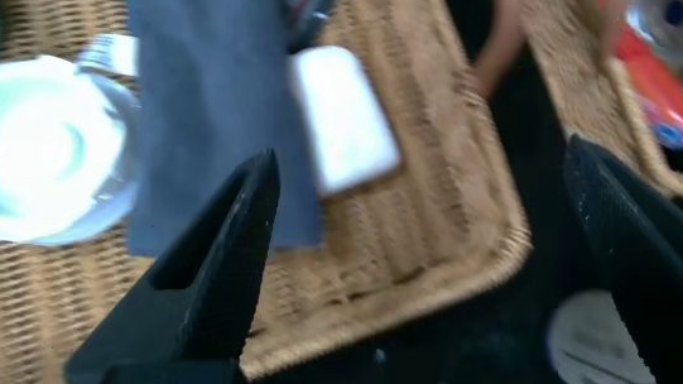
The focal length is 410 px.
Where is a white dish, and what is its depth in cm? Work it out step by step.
Position in the image: (49, 148)
Edges: (66, 61), (66, 243)
Apparent size = 243 - 61 = 182 px
Actual size: about 9.8 cm
Depth = focal length * actual size / apparent size = 410 * 9.8 / 182 = 22.1 cm
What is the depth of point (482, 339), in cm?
25.4
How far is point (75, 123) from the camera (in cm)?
22.2
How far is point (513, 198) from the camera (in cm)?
20.3
